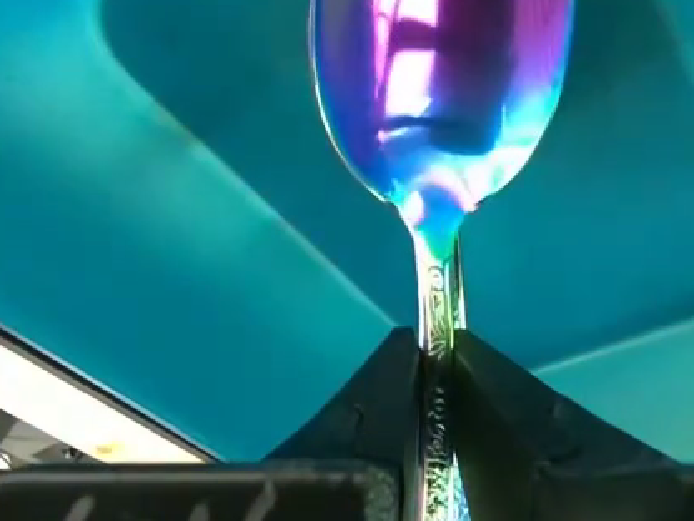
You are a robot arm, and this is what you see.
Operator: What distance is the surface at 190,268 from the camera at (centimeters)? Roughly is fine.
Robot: approx. 15 centimeters
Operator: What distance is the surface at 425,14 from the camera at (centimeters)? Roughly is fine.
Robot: approx. 8 centimeters
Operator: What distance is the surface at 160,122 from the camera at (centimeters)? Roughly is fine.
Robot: approx. 15 centimeters
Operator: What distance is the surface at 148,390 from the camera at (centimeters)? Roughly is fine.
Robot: approx. 14 centimeters
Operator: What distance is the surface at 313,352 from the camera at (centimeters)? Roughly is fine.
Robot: approx. 17 centimeters
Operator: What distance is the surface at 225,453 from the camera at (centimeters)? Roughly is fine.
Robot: approx. 15 centimeters
